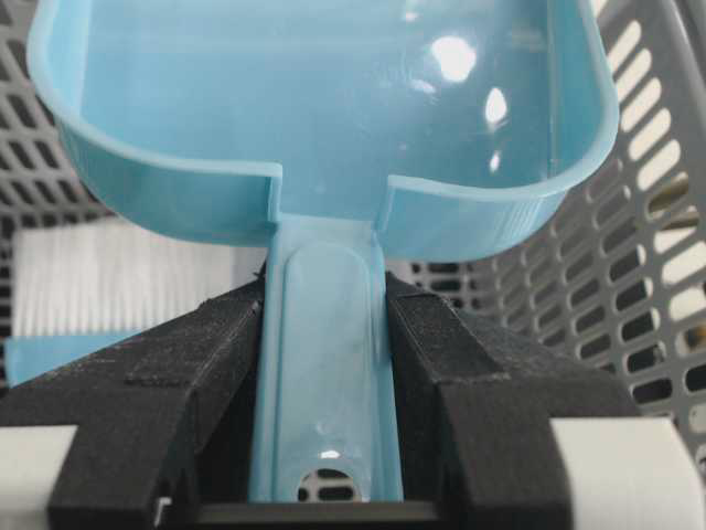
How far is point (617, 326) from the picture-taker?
0.37 metres

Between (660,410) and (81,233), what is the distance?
33.2 centimetres

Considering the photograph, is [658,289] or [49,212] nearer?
[658,289]

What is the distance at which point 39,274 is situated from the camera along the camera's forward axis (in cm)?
40.4

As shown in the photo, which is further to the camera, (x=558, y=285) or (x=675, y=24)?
(x=558, y=285)

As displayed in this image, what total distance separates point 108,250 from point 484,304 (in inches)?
10.19

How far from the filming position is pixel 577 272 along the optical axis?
0.41 metres

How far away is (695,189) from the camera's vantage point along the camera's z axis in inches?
12.40

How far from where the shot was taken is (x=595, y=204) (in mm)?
384

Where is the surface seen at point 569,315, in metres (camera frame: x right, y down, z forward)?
(0.133, 0.032, 0.408)

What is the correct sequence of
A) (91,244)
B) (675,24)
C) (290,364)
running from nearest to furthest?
(290,364)
(675,24)
(91,244)

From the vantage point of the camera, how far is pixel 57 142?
0.44 m

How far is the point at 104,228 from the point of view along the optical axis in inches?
16.52

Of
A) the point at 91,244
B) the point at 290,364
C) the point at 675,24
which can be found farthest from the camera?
the point at 91,244

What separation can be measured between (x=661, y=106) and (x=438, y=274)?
0.21 meters

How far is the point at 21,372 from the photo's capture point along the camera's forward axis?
0.38 meters

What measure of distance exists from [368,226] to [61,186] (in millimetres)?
371

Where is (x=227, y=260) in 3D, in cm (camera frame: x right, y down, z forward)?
(-6.7, 0.0, 42.0)

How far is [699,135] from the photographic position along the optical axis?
30.9 centimetres

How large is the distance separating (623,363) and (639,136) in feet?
0.39

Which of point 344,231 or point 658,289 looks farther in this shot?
point 658,289

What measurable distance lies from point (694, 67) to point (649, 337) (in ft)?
0.43

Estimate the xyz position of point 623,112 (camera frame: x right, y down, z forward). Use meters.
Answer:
(0.145, -0.076, 0.359)
